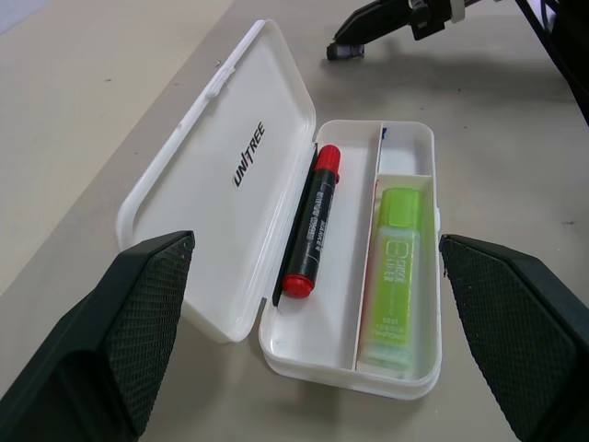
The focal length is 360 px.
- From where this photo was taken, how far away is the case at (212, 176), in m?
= 0.172
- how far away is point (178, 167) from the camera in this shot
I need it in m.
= 0.151
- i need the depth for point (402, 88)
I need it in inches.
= 12.8
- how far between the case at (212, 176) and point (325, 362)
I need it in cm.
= 10.2
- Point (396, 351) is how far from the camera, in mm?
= 161
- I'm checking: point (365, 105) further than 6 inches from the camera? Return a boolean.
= true
